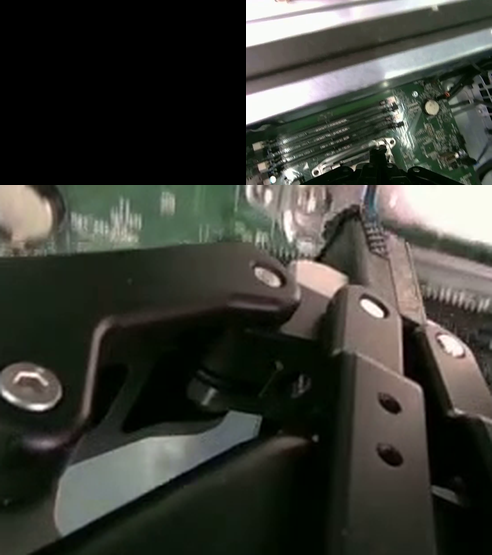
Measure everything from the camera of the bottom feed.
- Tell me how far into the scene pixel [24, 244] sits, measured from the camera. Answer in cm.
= 21.1
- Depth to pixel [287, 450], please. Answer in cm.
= 9.1
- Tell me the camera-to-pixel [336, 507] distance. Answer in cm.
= 7.4
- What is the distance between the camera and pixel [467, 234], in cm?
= 16.1
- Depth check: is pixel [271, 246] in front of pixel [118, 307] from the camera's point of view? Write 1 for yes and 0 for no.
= 0
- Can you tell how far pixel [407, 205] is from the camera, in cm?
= 16.1
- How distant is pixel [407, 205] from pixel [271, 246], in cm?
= 4.2
